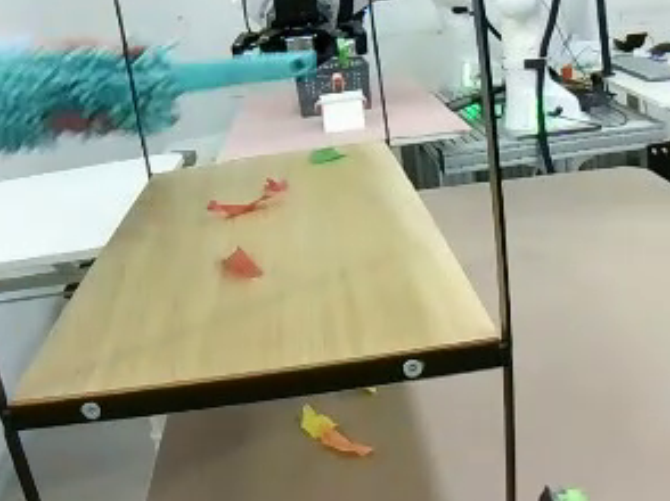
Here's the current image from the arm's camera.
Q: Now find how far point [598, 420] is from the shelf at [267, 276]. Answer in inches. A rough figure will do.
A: roughly 11 inches
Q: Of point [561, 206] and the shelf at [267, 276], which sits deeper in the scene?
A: Point [561, 206] is further.
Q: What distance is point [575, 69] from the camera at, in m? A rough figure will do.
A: About 2.46 metres.
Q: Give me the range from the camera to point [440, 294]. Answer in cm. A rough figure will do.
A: It's about 36 centimetres away.
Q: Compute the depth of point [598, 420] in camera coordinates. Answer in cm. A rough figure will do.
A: It's roughly 53 centimetres from the lens.
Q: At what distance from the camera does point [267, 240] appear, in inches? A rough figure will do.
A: Looks like 18 inches.
